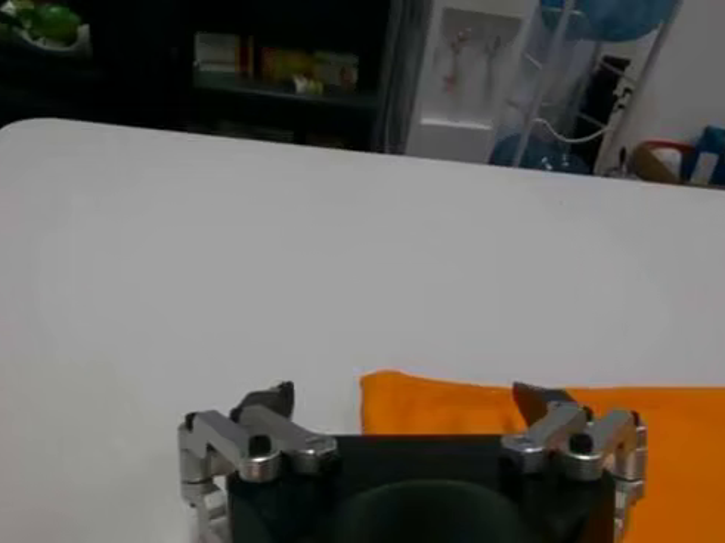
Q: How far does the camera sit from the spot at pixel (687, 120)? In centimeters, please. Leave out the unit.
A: 199.1
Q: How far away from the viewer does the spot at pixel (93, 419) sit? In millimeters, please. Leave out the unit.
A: 204
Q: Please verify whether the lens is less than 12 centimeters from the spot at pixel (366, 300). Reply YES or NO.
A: NO
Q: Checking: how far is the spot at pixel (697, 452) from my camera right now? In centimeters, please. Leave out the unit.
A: 22.6
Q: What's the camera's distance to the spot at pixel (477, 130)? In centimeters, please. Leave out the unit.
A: 153.1
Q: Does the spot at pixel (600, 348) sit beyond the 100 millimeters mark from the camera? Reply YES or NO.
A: YES
